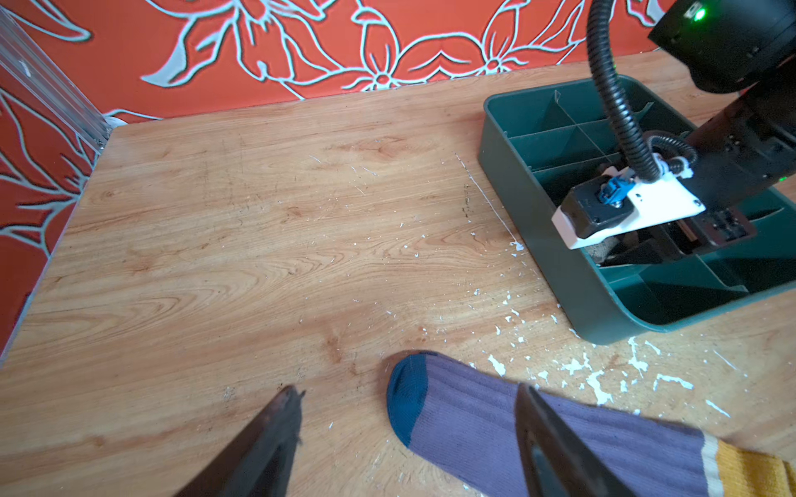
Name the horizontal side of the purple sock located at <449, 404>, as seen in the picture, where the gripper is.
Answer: Left
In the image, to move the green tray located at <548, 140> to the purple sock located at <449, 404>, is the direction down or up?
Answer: Down
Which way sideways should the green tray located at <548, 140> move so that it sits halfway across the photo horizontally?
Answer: Left
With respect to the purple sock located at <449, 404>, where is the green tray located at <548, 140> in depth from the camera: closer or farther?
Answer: Farther
